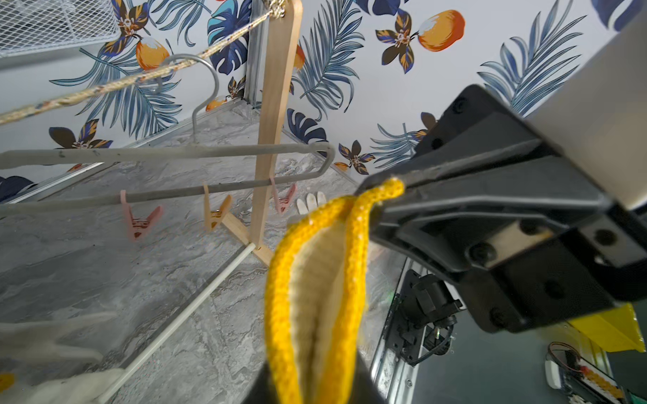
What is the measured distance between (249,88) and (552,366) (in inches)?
44.73

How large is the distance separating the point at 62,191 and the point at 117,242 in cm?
16.7

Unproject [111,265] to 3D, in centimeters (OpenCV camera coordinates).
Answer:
(-39.4, 10.9, 43.4)

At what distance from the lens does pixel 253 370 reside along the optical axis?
1.394ft

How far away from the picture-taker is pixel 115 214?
0.482m

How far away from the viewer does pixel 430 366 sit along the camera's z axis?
0.531 m

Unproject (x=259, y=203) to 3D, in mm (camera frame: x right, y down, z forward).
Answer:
(-117, 1, 431)

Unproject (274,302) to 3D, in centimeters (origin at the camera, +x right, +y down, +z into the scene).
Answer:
(-1.4, 2.7, 7.0)

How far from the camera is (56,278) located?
39.6 cm

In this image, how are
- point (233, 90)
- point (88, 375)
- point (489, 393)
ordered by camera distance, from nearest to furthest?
point (88, 375) < point (489, 393) < point (233, 90)

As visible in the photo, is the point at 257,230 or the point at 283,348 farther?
the point at 257,230

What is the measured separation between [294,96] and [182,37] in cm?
34.8

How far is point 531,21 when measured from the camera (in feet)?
1.411

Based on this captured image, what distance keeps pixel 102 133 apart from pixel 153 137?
109 millimetres

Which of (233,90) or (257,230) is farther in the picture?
(233,90)

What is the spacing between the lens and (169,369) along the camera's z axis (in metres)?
0.388

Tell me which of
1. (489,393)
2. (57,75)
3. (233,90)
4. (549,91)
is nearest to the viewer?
(57,75)

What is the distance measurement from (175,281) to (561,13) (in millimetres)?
830

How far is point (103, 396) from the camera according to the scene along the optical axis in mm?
348

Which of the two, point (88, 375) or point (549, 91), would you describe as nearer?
point (88, 375)

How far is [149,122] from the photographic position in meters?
0.611

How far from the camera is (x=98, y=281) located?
1.358 feet

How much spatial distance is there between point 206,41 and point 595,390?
125.9 centimetres
